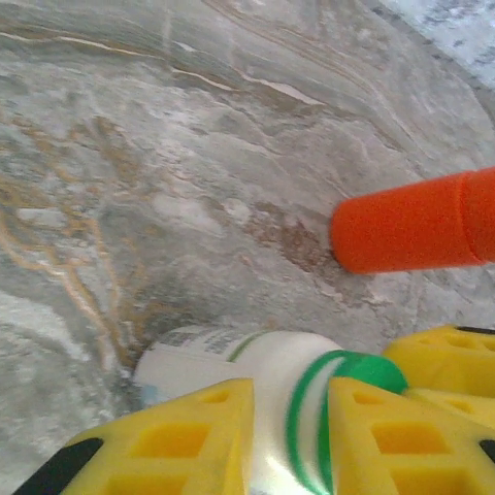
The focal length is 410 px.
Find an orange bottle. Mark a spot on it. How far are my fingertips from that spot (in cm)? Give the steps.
Where the fingertips would meet: at (290, 400), depth ≈ 9.3 cm
Orange bottle: at (429, 219), depth ≈ 21.7 cm
Ahead = object depth - fingertip depth = 21.7 - 9.3 = 12.4 cm
Right of the fingertips ≈ 7.6 cm
Down from the fingertips ≈ -5.1 cm
Total distance = √(ahead² + right² + down²) = √(12.4² + 7.6² + (-5.1)²) = 15.4 cm
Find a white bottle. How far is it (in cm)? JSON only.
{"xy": [269, 356], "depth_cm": 11.9}
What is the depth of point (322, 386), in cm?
10.3
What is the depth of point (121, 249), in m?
0.174
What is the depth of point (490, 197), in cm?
19.4
